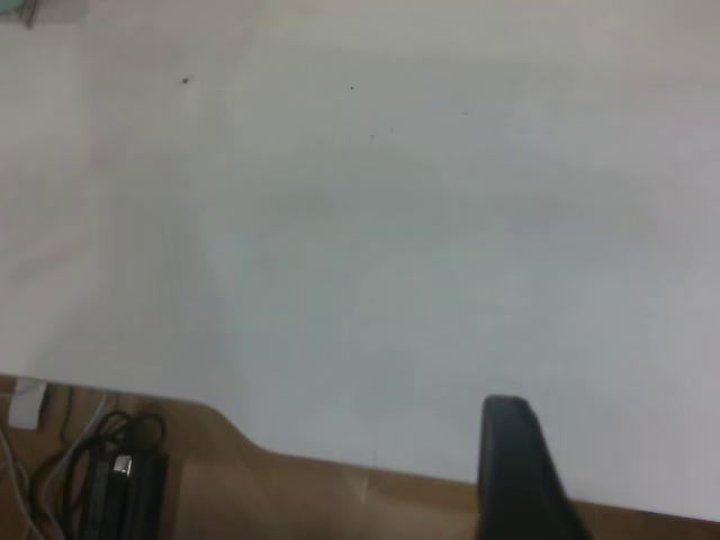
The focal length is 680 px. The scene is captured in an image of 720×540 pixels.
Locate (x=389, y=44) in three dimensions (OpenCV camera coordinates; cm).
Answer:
(2.8, -17.8, 52.8)

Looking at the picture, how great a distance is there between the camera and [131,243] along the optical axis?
19.60 inches

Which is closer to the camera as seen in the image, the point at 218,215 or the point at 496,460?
the point at 496,460

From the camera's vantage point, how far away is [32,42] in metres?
0.561

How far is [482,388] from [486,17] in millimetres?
284

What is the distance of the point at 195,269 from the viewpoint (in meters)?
0.487

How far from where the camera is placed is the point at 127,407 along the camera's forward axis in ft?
4.923

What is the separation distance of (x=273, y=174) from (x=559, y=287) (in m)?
0.217

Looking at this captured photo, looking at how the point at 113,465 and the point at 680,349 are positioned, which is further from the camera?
the point at 113,465

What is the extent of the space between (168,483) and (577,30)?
1.276 meters

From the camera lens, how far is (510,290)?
460 millimetres

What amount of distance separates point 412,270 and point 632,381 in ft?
0.515

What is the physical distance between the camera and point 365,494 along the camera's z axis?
4.714 ft

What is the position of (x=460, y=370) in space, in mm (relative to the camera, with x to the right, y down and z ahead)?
(70, 62, 447)

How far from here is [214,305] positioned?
1.567 feet

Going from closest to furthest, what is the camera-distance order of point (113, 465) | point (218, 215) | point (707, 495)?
point (707, 495), point (218, 215), point (113, 465)

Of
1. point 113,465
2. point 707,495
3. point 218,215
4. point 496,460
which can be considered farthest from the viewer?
point 113,465

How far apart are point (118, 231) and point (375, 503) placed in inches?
42.51

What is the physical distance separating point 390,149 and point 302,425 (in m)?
0.208

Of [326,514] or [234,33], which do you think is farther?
[326,514]

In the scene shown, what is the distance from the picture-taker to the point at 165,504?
4.799 ft

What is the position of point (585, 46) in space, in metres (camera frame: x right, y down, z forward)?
(0.171, -0.170, 0.510)

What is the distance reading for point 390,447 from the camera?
1.432 feet
